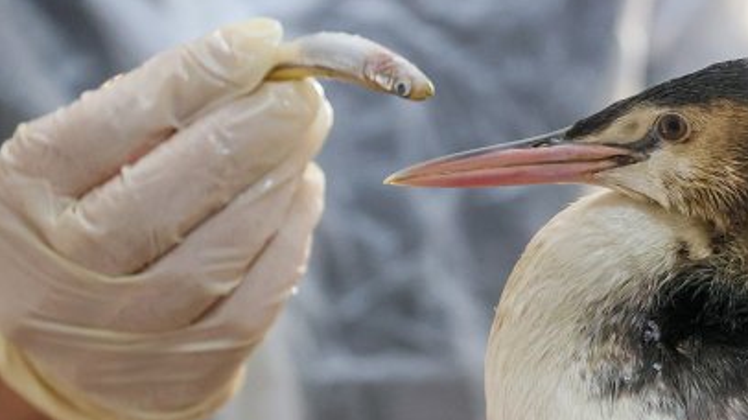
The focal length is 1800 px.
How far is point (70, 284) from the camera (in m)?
0.431
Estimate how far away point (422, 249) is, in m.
0.526
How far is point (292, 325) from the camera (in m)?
0.521
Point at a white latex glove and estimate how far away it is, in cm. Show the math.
Position in the image: (148, 238)
Edge pixels: (41, 408), (280, 28)
Size in pixels = sqrt((280 - 41)^2 + (408 - 28)^2) = 449 px
Real size: about 10.8 cm
Depth = focal length * real size / size in pixels = 1800 * 10.8 / 449 = 43.3 cm
